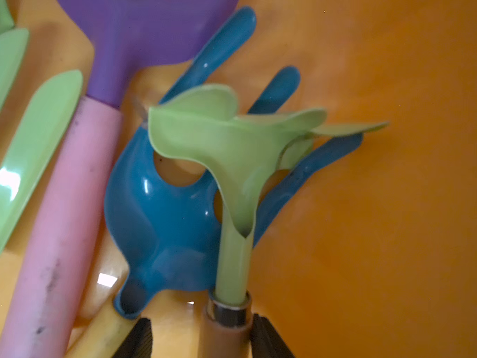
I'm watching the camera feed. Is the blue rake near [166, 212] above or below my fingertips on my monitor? Above
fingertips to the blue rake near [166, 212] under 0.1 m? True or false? True
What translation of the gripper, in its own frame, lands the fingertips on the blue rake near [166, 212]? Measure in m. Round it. left 0.02, up 0.04, forward 0.03
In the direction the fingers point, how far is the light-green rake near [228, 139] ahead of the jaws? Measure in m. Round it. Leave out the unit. 0.02
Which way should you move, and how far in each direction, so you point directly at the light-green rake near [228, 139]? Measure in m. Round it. right 0.01, up 0.07
